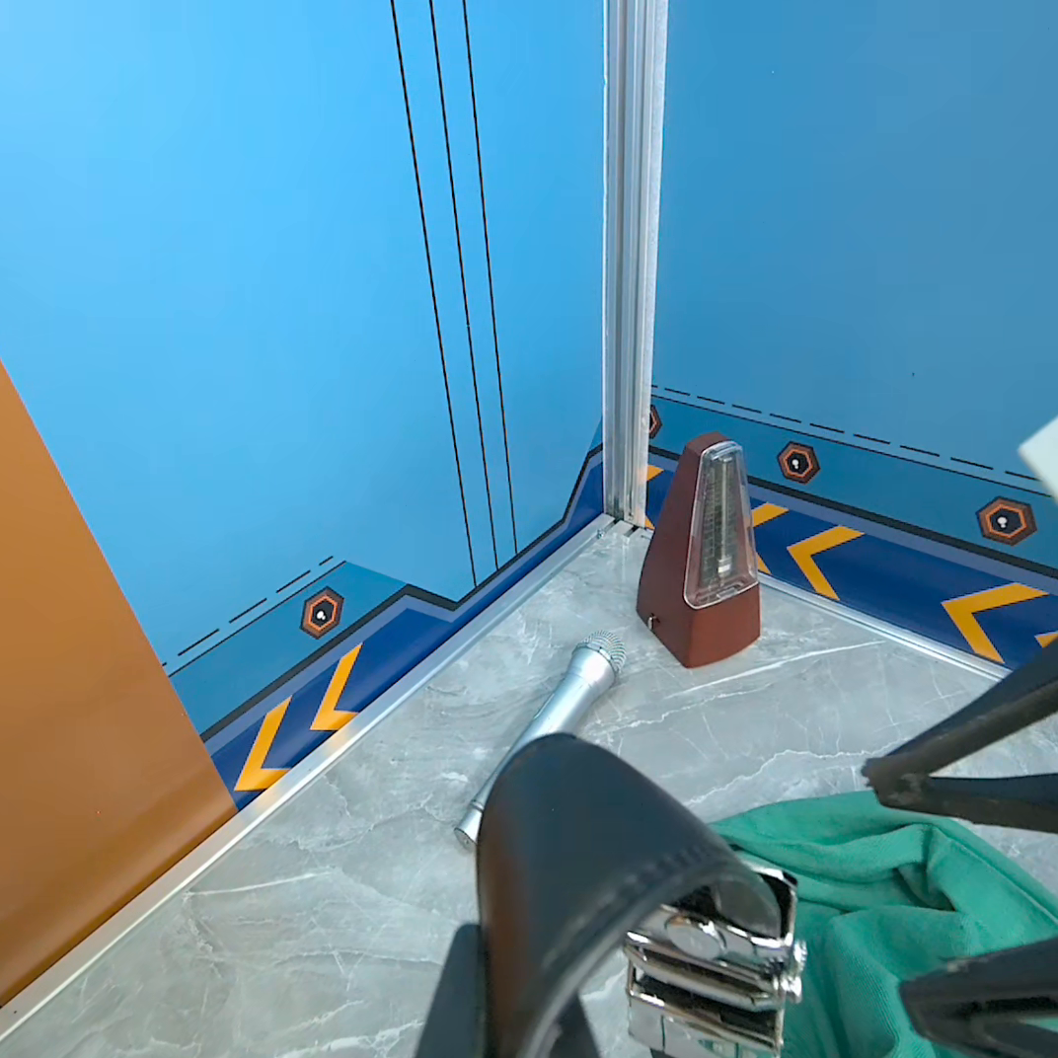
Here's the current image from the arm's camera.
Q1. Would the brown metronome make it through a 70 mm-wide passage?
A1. no

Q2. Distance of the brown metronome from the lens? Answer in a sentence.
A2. Its depth is about 638 mm.

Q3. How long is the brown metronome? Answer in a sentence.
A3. It's 202 mm long.

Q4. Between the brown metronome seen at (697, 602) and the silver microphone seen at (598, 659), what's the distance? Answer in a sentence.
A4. The distance is about 110 mm.

